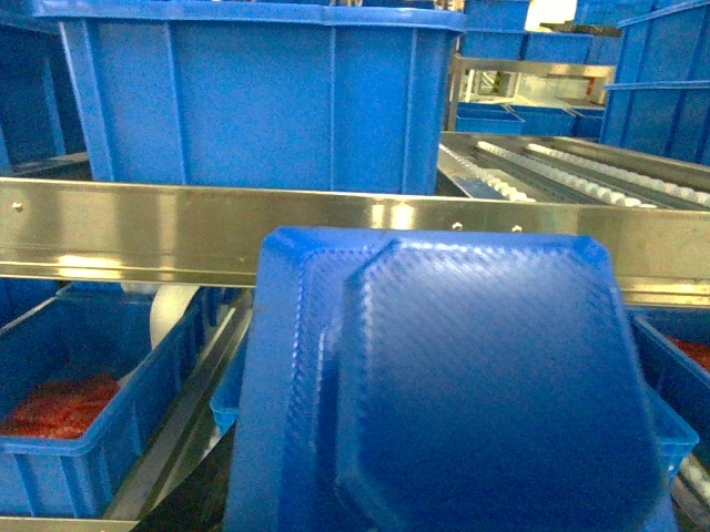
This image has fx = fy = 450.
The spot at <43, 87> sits 503 millimeters from the camera.
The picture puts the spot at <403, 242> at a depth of 65 millimeters.
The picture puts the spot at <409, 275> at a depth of 62 millimeters.
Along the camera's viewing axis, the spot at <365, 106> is 378 millimeters out.
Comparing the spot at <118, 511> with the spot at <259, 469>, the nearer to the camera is the spot at <259, 469>.
